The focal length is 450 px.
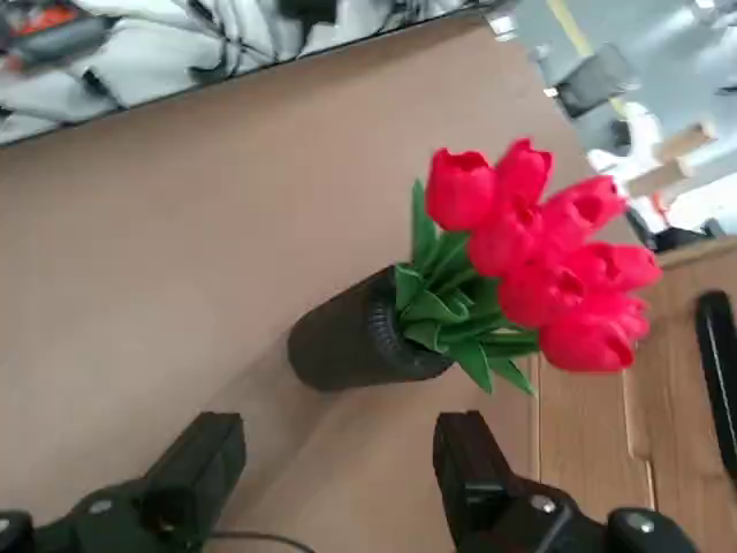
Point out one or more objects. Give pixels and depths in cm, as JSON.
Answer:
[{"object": "vase", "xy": [346, 341], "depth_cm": 36.2}, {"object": "tulip", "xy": [541, 265], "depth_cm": 22.4}]

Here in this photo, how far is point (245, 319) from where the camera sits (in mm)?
474

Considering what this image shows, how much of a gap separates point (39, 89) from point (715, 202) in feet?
9.629

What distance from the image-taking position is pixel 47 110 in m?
0.431

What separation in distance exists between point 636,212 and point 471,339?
7.093 feet

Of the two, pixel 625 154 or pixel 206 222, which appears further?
pixel 625 154

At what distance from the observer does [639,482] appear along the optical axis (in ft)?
1.574

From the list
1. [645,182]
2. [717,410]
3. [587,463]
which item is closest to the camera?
[717,410]

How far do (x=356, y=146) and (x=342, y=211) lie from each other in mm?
102

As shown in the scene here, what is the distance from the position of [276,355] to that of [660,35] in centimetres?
354.2

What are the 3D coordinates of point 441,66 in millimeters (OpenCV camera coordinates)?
(114, -354, 730)

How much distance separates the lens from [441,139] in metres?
0.685

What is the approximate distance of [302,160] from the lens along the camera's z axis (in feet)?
1.831

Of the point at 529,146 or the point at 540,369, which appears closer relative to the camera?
the point at 529,146

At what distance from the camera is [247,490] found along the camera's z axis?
432 millimetres

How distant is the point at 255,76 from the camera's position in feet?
1.830

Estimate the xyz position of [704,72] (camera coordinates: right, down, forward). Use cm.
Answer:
(228.6, -144.1, 304.3)

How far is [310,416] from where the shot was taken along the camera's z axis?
1.573 ft
